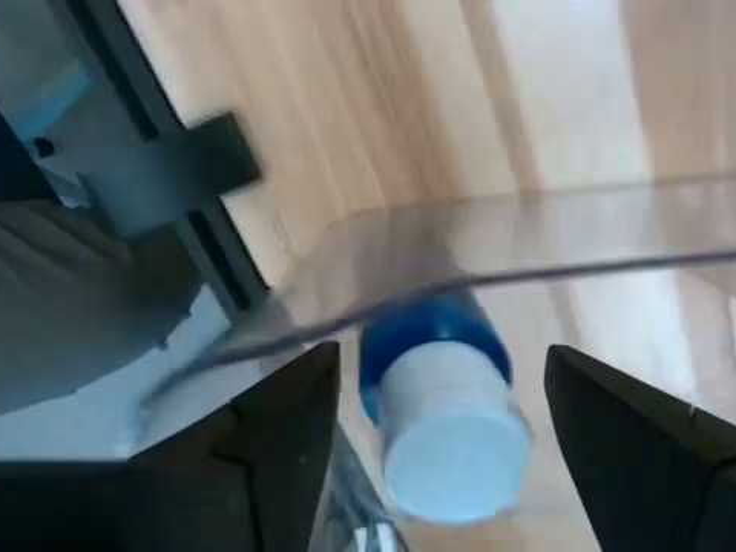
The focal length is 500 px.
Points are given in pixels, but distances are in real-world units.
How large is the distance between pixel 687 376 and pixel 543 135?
115 millimetres

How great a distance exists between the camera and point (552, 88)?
0.504 ft

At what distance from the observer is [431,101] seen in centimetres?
15.9

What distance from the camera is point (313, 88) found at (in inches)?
6.31

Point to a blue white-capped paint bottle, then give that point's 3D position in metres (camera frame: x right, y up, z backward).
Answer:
[434,422], at (0.011, -0.023, -0.078)

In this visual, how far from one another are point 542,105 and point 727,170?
0.067 m

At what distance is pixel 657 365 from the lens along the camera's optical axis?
0.620 ft

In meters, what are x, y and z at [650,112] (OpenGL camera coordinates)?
(0.091, 0.052, -0.154)

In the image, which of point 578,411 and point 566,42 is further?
point 566,42

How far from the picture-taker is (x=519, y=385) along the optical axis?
0.198 m

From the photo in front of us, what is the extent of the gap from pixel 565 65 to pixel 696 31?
0.040 meters

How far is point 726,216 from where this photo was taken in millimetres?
164

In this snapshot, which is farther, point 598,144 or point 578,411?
point 598,144

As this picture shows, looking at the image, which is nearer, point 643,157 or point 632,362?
point 643,157

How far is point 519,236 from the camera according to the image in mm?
174

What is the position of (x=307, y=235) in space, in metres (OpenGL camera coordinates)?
(-0.021, 0.015, -0.180)

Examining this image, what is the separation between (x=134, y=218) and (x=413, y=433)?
138 millimetres

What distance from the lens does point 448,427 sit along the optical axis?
3.07 inches
